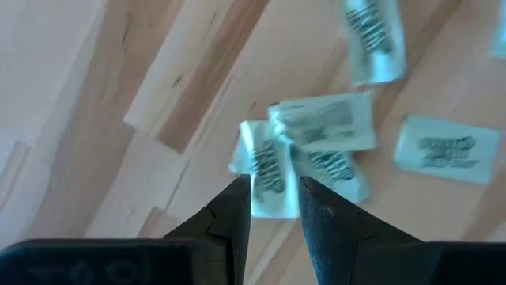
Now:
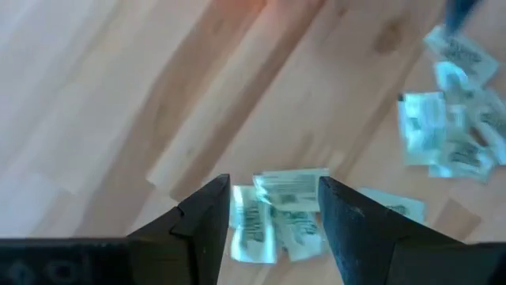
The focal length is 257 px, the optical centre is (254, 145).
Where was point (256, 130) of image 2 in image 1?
[267, 42]
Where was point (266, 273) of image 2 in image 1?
[288, 230]
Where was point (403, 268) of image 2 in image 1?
on the gripper
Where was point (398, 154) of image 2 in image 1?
[469, 66]
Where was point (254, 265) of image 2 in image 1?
[273, 220]
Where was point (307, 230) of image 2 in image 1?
[342, 175]
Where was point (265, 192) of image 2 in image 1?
[284, 128]
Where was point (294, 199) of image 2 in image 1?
[323, 136]
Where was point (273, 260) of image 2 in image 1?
[296, 215]
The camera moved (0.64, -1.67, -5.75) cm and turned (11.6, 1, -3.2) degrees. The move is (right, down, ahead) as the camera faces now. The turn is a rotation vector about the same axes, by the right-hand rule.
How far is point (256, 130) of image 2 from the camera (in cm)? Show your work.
In image 1: (267, 42)
Lens distortion: small
With the camera's turn undone = (267, 42) rotated by (-11.6, -1, 3.2) degrees = (266, 99)
Shift in y = 99 − 130 = -31 px
Pixels from centre = 99 − 145 = -46 px
Depth = (focal length × move down − pixels from centre × move ahead) ÷ shift = (257 × (-1.67) − (-46) × (-5.75)) ÷ (-31) = (-429.19 − 264.5) ÷ (-31) = -693.69 ÷ (-31) = 22.4 cm
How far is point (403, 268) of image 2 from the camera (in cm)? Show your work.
In image 1: it moves with the camera, so can't triangulate
Estimated depth ≈ 5.5 cm
